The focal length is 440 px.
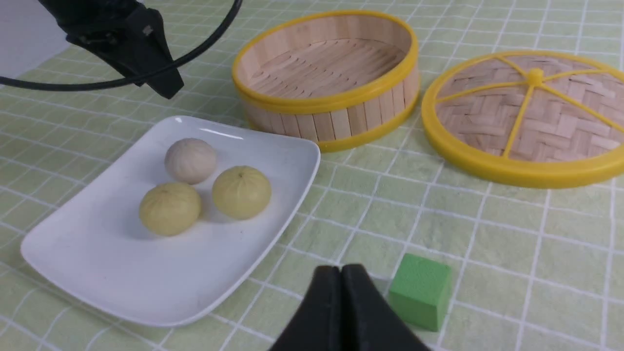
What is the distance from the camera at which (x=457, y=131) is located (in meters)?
0.461

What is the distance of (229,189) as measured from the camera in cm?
40.5

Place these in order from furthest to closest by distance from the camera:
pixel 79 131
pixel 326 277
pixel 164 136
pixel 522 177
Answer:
pixel 79 131
pixel 164 136
pixel 522 177
pixel 326 277

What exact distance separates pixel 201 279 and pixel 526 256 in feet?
0.893

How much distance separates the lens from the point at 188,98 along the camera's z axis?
2.141ft

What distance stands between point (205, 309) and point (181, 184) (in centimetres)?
14.3

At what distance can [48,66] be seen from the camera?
2.718 feet

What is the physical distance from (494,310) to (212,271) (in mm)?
233

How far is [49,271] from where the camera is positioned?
415 mm

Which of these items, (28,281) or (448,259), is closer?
(448,259)

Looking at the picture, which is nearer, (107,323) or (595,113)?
(107,323)

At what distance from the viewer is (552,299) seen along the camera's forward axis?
327 millimetres

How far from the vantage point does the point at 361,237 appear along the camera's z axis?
15.79 inches

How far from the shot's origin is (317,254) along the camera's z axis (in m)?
0.395

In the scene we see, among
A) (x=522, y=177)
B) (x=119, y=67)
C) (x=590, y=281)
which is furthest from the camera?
(x=522, y=177)

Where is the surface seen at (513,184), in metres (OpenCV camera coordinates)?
(0.180, 0.000, 0.417)

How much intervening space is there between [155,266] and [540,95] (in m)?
0.414

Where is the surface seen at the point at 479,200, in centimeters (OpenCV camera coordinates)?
(14.4, 1.5, 40.3)

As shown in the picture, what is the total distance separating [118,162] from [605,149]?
50.2 centimetres

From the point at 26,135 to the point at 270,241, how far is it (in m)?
0.485

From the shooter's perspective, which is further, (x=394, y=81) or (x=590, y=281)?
(x=394, y=81)

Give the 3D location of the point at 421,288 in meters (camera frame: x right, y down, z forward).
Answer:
(0.070, 0.074, 0.310)

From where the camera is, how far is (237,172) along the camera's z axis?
417mm
